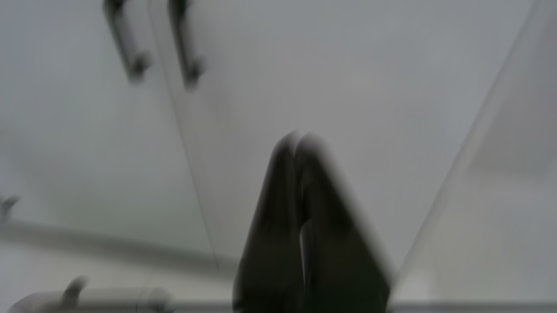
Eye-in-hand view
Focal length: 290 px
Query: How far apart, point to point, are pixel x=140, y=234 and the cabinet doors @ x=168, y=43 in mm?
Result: 478 millimeters
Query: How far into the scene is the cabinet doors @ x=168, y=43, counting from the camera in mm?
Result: 342 millimeters
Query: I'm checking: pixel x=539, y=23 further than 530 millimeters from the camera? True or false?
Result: False
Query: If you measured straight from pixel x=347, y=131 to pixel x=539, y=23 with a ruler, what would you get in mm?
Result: 204 millimeters
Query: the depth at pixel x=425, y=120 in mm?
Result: 343 millimeters
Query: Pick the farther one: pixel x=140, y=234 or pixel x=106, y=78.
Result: Pixel x=140, y=234
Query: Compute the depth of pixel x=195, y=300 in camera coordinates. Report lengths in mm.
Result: 703 millimeters
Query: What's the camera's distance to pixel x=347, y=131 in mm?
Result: 370 millimeters
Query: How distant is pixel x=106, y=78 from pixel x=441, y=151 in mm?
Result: 466 millimeters
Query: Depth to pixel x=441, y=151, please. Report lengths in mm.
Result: 368 millimeters
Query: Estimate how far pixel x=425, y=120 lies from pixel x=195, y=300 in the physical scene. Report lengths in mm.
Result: 654 millimeters
